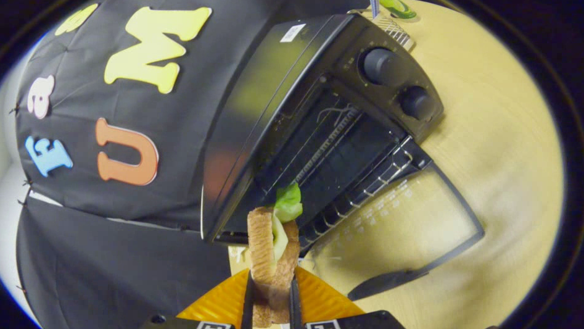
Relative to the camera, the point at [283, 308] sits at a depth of 9.5 centimeters.
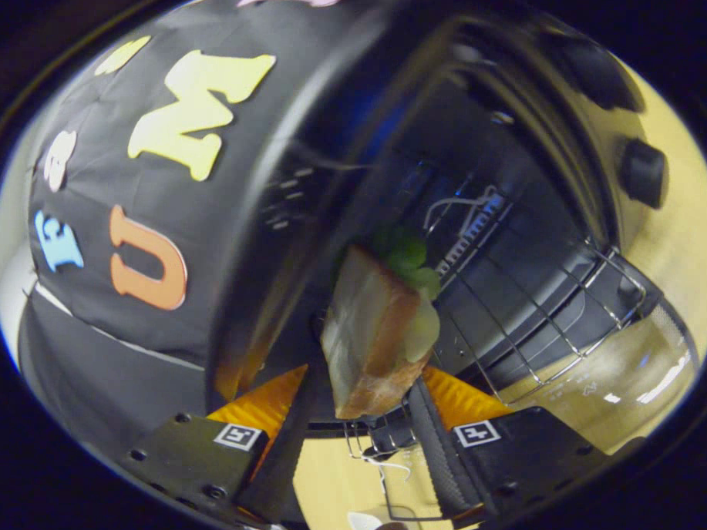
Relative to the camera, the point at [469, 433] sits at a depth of 5.5 centimeters.
